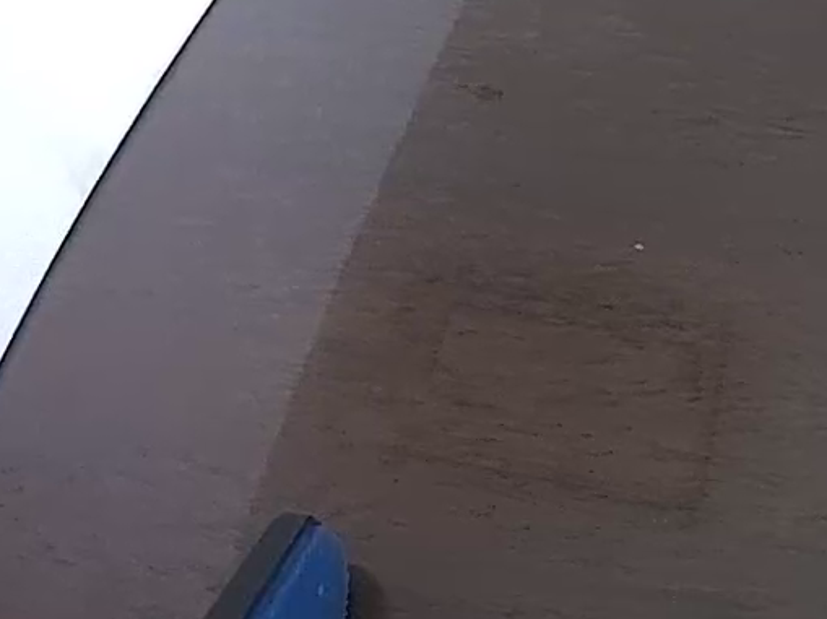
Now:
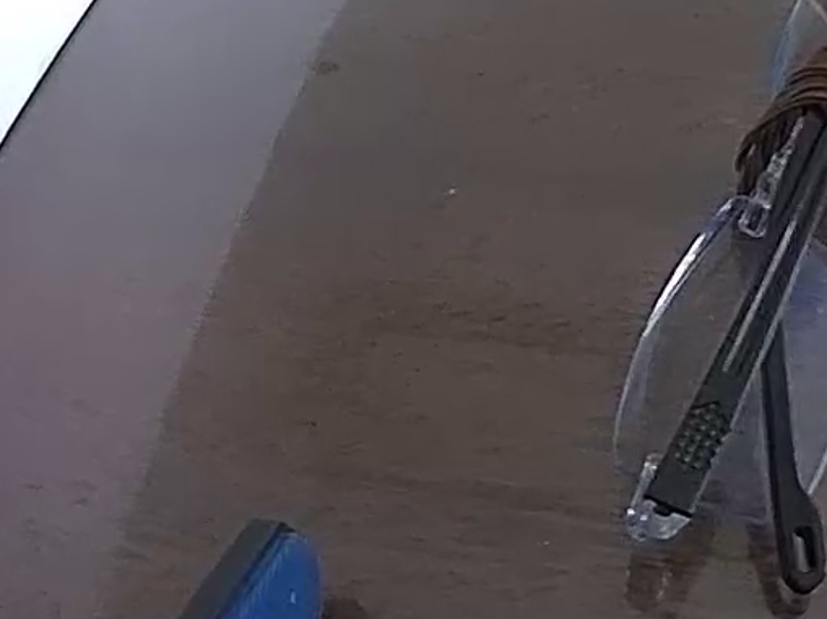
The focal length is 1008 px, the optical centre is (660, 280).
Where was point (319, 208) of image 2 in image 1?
[486, 258]
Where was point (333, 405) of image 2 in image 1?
[511, 492]
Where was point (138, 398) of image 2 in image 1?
[280, 472]
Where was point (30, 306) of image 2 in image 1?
[148, 354]
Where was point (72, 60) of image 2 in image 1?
[190, 69]
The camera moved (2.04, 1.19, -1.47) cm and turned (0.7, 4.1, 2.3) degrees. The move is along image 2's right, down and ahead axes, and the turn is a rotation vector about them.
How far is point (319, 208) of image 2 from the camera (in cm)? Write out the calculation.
Same point in image 1: (486, 258)
Lens distortion: too large to triangulate
Depth: about 16.2 cm
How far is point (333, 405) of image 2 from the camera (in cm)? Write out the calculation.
Same point in image 1: (511, 492)
Lens distortion: too large to triangulate
Depth: about 14.2 cm
